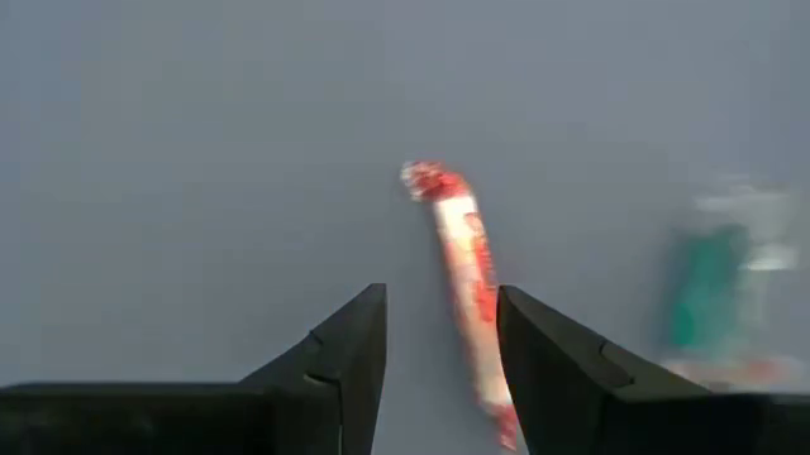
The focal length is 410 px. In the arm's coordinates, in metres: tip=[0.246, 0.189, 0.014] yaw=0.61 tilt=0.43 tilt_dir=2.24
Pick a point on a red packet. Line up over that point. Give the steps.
Red packet: at (437, 185)
Going straight down, the gripper lands at: (444, 293)
Error right in the image ≈ -0.002 m
Error up in the image ≈ 0.034 m
Image right, in the arm's axes = (cos(yaw), sin(yaw)) = (cos(0.61), sin(0.61)) = (0.820, 0.573)
Image up, in the arm's axes = (-sin(yaw), cos(yaw)) = (-0.573, 0.820)
Move = error right * image right + error up * image up = -0.002 * (0.820, 0.573) + 0.034 * (-0.573, 0.820) = (-0.021, 0.027) m
New position = tip + move = (0.246, 0.189) + (-0.021, 0.027) = (0.225, 0.216) m
Distance to move = sqrt((-0.021)^2 + 0.027^2) = 0.034 m
Lined up before the move (within 0.02 m)? 0.034 >= 0.02, so no
